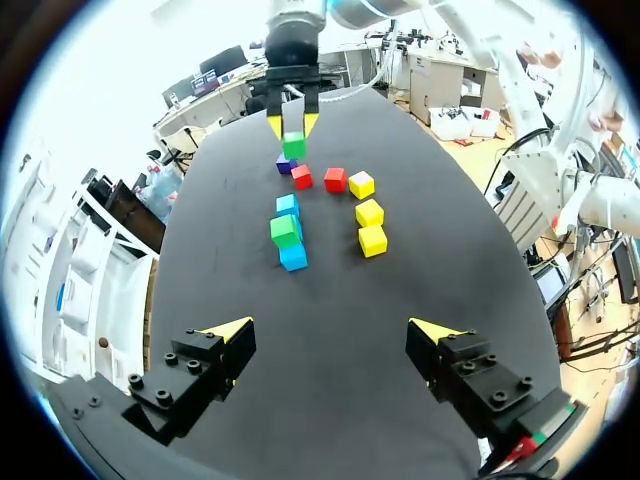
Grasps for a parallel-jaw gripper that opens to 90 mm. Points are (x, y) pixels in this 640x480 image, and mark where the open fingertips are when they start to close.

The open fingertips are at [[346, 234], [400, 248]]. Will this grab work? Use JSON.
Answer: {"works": true}

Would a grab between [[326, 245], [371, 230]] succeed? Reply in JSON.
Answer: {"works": false, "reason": "finger_hits_object"}

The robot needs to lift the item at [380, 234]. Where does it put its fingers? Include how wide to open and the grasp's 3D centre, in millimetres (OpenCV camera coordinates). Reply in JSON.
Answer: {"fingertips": [[354, 250], [390, 239]], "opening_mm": 53, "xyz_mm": [60, 0, 287]}

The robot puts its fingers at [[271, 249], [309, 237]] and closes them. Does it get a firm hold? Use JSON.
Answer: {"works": true}

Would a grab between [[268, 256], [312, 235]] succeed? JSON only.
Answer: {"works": true}

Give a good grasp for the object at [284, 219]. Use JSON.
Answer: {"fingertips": [[272, 248], [308, 238]]}

